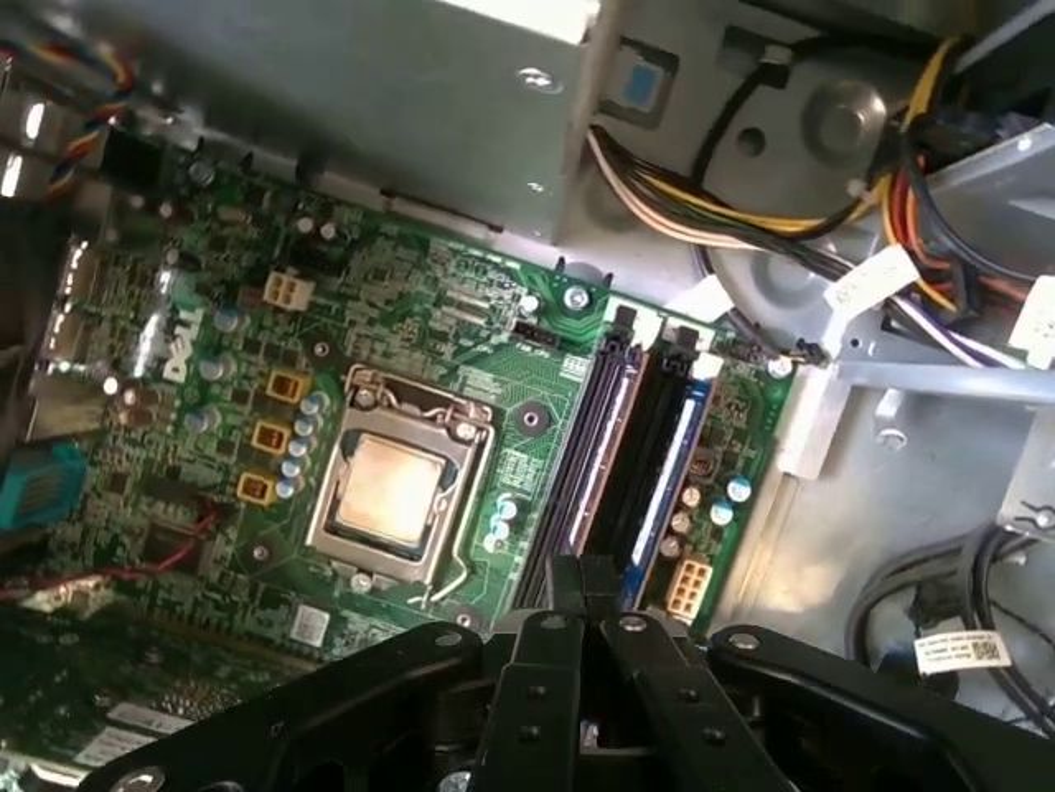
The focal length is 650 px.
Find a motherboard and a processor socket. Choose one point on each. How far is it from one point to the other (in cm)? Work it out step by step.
Motherboard: pixel (342, 419), depth: about 22.0 cm
Processor socket: pixel (412, 449), depth: about 22.0 cm
Offset in the image plane: about 2.6 cm
Depth offset = 22.0 - 22.0 = 0.0 cm
Straight-line distance = sqrt(offset in the image plane^2 + depth offset^2) = sqrt(2.6^2 + 0.0^2) = 2.6 cm
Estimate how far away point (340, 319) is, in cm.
22.1
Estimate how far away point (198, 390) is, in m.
0.224
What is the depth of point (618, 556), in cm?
20.6
